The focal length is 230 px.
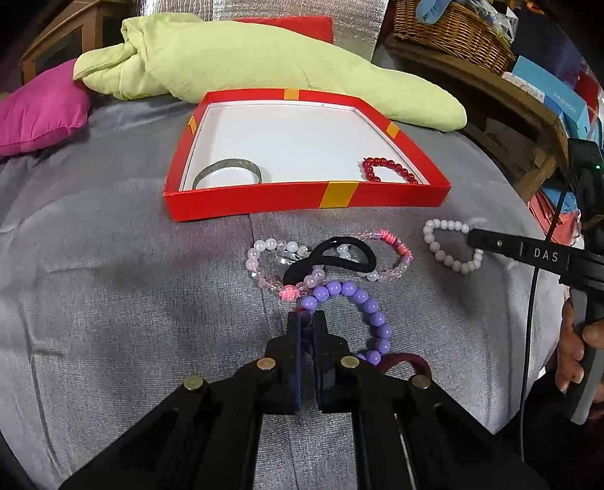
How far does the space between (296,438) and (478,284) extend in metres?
0.195

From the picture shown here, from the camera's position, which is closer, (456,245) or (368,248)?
(368,248)

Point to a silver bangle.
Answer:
(227,173)

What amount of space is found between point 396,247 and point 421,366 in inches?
3.64

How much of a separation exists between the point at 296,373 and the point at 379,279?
102 millimetres

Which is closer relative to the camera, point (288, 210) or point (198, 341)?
point (198, 341)

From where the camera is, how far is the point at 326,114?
0.314 m

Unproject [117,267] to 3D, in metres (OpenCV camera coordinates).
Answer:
(-0.134, 0.006, 0.130)

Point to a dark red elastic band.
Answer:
[409, 358]

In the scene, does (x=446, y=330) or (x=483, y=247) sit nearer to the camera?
(x=446, y=330)

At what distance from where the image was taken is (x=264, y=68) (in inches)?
11.00

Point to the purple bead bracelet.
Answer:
(358, 299)

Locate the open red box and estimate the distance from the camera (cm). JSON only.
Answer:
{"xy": [264, 200], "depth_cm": 16.8}

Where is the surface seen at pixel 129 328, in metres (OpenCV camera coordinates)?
(-0.106, 0.043, 0.110)

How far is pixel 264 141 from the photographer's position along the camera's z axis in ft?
0.781

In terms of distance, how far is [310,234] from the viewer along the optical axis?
171mm

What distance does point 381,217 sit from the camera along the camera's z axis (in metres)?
0.193

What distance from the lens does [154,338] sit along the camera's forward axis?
4.37 inches

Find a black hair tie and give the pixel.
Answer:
(332, 256)

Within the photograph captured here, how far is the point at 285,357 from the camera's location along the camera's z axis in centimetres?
8.1

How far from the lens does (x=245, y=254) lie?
0.153m

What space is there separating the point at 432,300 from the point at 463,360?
54 millimetres
